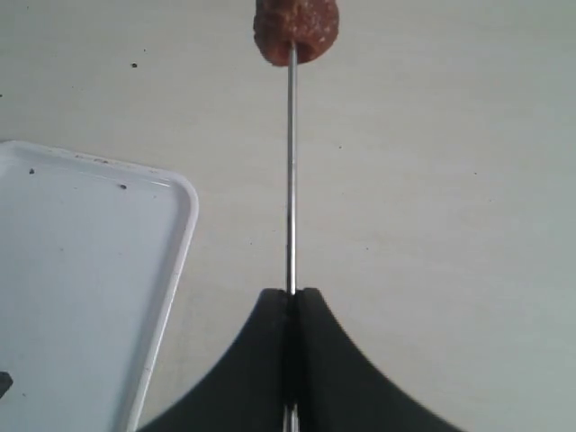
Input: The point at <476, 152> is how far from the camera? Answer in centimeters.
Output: 35.1 centimeters
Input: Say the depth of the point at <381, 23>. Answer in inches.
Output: 15.5 inches
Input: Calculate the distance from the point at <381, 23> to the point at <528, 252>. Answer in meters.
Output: 0.224 meters
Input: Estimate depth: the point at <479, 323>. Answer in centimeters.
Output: 31.5 centimeters
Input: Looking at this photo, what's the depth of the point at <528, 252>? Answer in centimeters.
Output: 32.6 centimeters
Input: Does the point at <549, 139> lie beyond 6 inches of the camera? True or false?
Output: true
